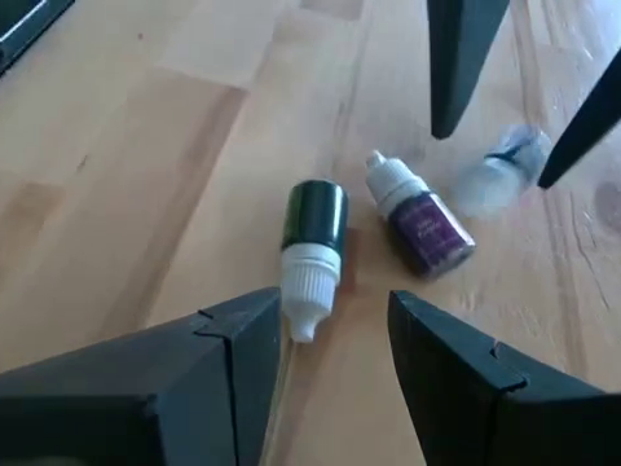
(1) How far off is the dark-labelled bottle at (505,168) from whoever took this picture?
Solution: approximately 6 inches
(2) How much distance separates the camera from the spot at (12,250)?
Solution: approximately 5 inches
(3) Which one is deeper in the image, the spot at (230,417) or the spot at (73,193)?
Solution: the spot at (73,193)
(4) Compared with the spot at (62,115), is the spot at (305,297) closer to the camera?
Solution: yes
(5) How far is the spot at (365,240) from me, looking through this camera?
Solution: approximately 6 inches
